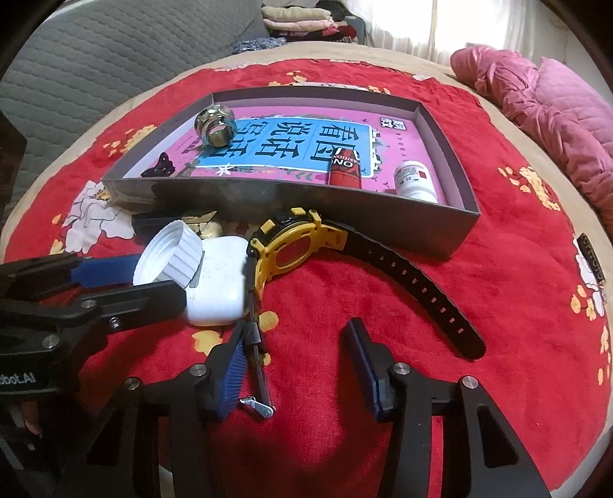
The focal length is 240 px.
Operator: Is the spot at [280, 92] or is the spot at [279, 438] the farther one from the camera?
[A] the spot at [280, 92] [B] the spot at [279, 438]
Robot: A
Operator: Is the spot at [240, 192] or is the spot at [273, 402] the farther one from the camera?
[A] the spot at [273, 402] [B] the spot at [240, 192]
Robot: B
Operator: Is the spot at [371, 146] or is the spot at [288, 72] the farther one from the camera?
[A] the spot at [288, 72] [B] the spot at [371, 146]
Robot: A
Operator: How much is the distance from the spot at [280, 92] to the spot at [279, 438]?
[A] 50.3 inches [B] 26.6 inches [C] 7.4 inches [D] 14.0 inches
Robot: D
